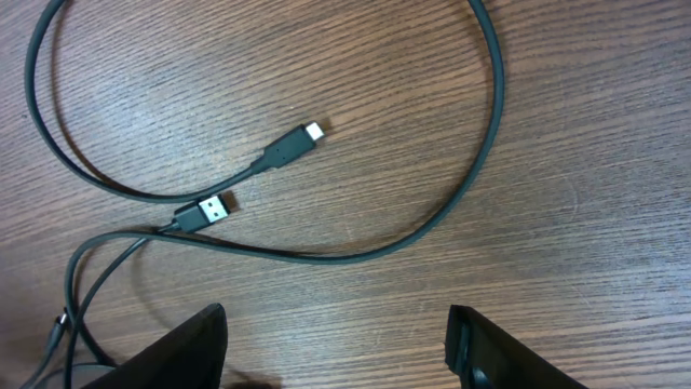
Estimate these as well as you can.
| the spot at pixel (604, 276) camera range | 0.159 m |
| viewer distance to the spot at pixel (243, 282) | 0.197 m |
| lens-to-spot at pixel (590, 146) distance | 0.146 m |
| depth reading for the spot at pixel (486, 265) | 0.168 m |
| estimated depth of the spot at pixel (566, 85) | 0.142 m |
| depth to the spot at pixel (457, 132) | 0.155 m |
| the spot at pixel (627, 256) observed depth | 0.154 m |
